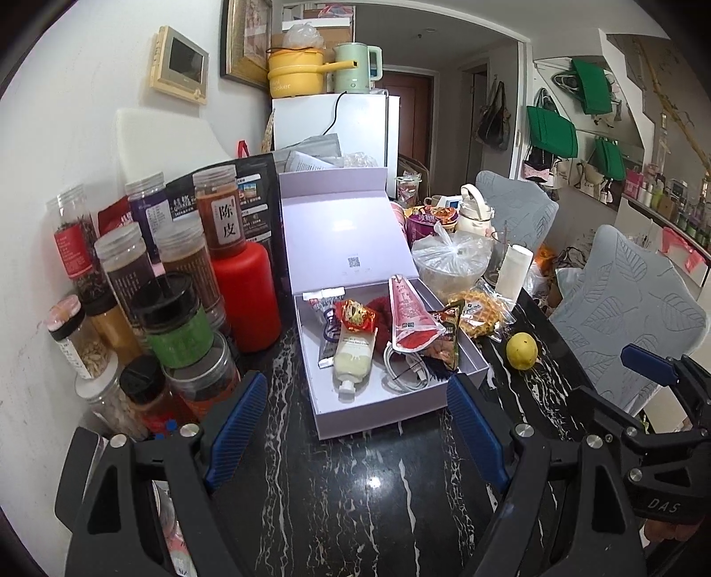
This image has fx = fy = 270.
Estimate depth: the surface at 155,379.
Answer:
22.5 cm
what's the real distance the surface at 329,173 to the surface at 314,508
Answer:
54.8 cm
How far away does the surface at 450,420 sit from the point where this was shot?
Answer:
31.1 cm
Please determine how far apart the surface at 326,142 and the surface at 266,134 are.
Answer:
16.6 cm
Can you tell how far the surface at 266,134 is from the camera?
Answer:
59.6 cm
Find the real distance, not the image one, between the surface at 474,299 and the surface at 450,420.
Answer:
21.5 cm
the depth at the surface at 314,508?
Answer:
22.2 cm
